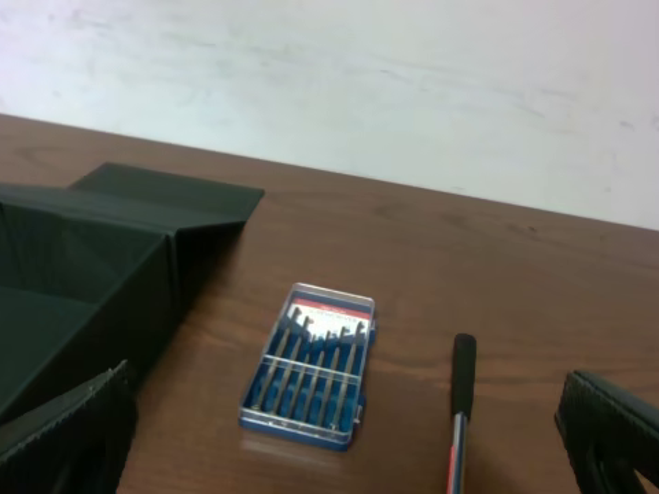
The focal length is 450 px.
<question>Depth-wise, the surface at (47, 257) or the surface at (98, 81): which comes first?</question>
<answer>It's the surface at (47, 257).</answer>
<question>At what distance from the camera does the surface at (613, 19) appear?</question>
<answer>The depth is 0.47 metres.</answer>
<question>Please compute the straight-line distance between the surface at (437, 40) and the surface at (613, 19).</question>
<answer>My estimate is 0.19 metres.</answer>
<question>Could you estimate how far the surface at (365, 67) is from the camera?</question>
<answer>Somewhere near 0.54 metres.</answer>
